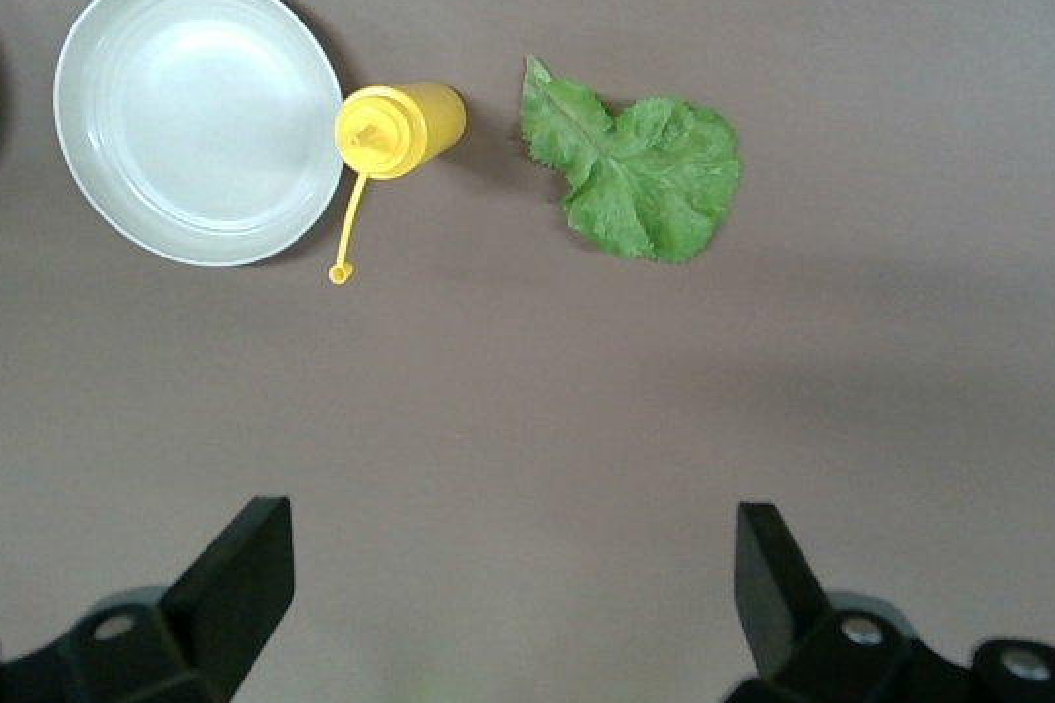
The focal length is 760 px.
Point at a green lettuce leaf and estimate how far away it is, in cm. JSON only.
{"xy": [650, 171], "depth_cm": 51.3}
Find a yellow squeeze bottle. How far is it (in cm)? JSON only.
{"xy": [390, 128], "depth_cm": 37.1}
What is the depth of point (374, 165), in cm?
37.6
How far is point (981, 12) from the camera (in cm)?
48.8
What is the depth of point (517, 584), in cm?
60.4
